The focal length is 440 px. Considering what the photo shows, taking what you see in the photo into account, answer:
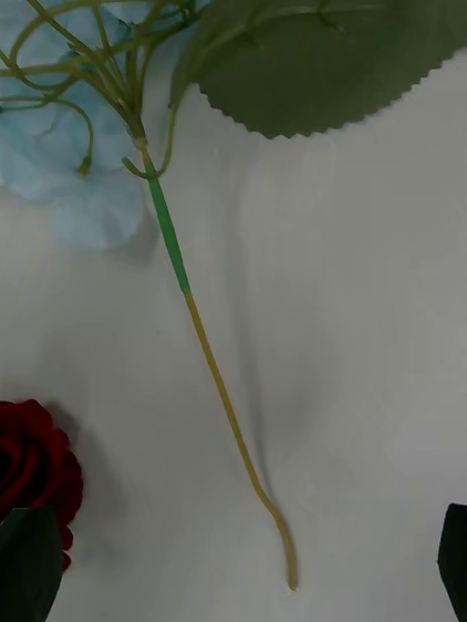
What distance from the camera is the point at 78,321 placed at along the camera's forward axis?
8.21 inches

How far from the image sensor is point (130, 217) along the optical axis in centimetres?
19.0

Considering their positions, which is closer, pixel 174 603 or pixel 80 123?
pixel 80 123

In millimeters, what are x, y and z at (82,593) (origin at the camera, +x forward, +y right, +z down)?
(247, -85, 160)

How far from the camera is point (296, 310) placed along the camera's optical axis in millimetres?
180

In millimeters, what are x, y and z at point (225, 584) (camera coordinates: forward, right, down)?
(220, -4, 139)

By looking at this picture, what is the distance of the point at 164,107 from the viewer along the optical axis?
176mm

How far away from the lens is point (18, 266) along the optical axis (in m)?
0.210

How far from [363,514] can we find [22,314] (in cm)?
18.6

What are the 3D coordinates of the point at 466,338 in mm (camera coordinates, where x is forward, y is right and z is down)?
(165, 90, 10)

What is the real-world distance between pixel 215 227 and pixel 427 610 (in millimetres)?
195

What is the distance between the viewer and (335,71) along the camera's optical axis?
0.516ft

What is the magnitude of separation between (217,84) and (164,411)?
0.472 ft

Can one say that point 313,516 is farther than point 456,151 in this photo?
Yes

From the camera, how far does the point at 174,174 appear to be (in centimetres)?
18.1

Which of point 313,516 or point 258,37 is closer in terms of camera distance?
point 258,37

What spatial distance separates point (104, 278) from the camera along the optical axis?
200 millimetres

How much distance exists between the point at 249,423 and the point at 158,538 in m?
0.085

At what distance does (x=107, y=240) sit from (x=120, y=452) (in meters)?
0.105

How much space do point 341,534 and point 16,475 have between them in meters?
0.148

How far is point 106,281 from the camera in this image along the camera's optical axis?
200 mm
